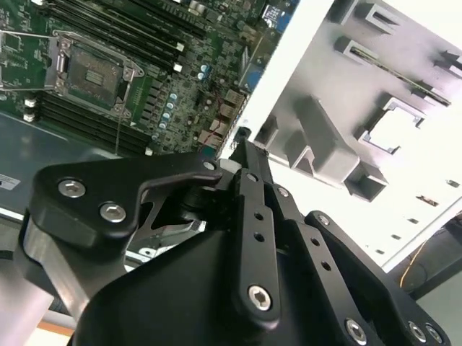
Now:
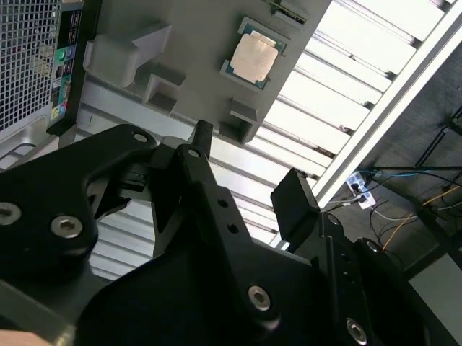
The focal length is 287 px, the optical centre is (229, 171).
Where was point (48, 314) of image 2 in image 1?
on the gripper
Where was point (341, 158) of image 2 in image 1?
[443, 207]
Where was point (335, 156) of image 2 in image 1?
[437, 204]
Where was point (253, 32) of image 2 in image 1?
[396, 108]
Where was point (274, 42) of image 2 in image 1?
[413, 117]
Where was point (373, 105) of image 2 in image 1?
out of view
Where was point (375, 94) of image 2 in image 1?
out of view
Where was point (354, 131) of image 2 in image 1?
[459, 184]
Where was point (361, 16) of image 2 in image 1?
out of view
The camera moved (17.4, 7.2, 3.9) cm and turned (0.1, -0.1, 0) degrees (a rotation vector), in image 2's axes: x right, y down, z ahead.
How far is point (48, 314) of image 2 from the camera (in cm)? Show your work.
Same point in image 1: it moves with the camera, so can't triangulate
Depth ≈ 5.1 cm
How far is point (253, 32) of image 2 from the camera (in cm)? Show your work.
Same point in image 1: (396, 108)
Lens distortion: small
With the camera's turn undone = (396, 108) rotated by (-0.1, 0.1, 0) degrees = (397, 108)
Disparity in x = 397 - 253 = 144 px
Pixels from centre = 397 - 229 = 168 px
Depth = (focal length · move right - pixels from centre · move ahead) / disparity = (287 · 17.4 - 168 · 3.9) / 144 = (4993.8 - 655.2) / 144 = 4338.6 / 144 = 30.1 cm
